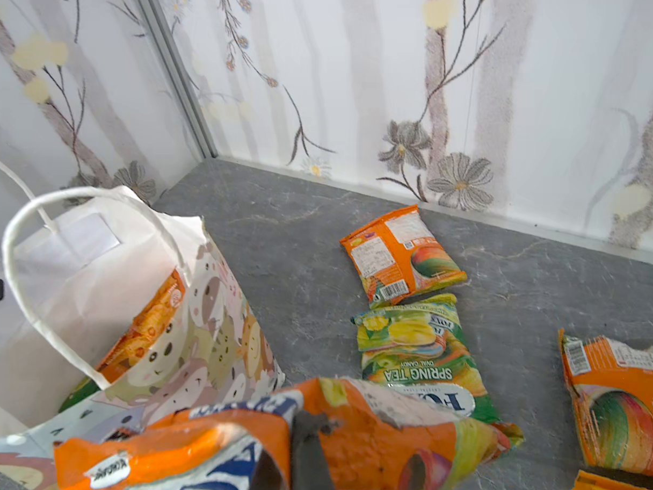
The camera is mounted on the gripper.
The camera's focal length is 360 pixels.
Question: What is the distance between the camera and the point at [581, 447] in inches?
Answer: 15.0 inches.

Question: What distance separates the orange-and-blue packet at [196, 460] from the green packet at [419, 359] in inches?
Answer: 14.2 inches.

Question: Give an estimate of the distance between the point at [581, 447] and the point at [266, 285]. Give it in inches.
Answer: 15.9 inches.

Question: Distance of the point at [252, 93] from the lens in inches?
Answer: 28.2 inches.

Question: Roughly how far is the point at [252, 93] from the point at [36, 119] in the actual scene in inches?
Answer: 15.3 inches.

Question: From the camera's point of view, which is nearer: the orange-and-blue packet at [196, 460] or the point at [36, 119]?
Answer: The orange-and-blue packet at [196, 460].

Question: Which has the larger distance to the camera, the point at [469, 118] or the green packet at [419, 359]?
Answer: The point at [469, 118].

